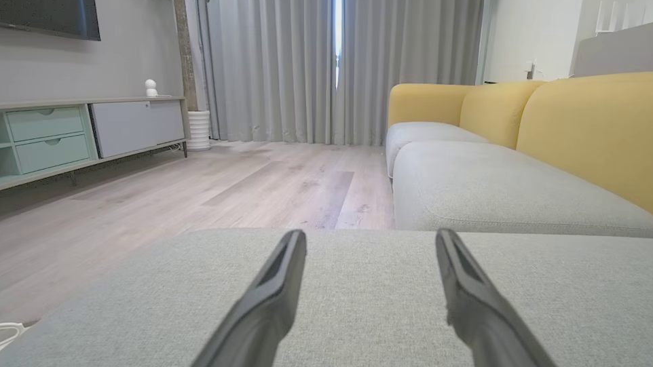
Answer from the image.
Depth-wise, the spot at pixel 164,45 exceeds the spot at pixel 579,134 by 215cm.
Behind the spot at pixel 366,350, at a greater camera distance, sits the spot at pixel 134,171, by 219cm.
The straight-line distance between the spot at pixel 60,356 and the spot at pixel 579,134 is 135cm.
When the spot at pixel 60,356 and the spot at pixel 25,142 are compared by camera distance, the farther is the spot at pixel 25,142.
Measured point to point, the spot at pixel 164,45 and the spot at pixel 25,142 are 183cm apart.
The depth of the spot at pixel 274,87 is 378cm.
